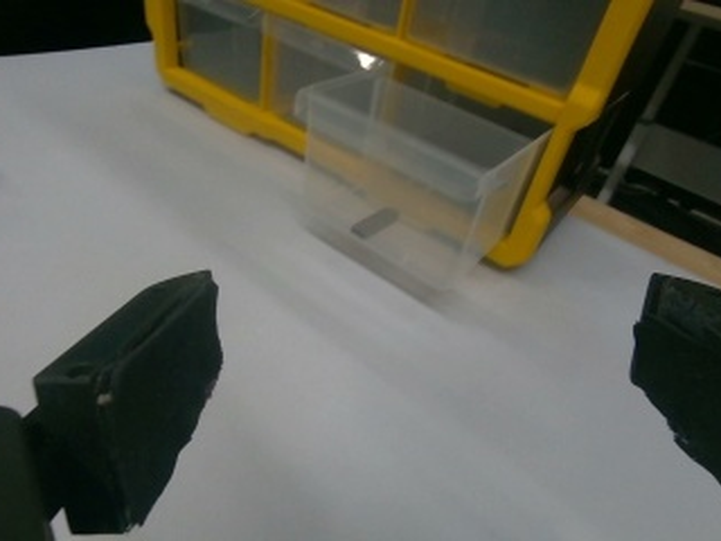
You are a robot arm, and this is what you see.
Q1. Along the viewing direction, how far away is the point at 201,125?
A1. 440mm

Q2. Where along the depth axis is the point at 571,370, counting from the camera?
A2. 278mm

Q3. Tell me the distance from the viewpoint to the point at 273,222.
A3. 344mm

